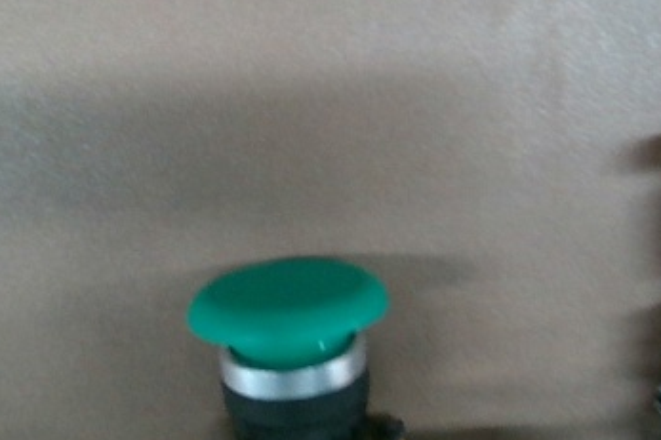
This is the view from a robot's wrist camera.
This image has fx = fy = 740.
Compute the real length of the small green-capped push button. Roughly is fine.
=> ~4 centimeters
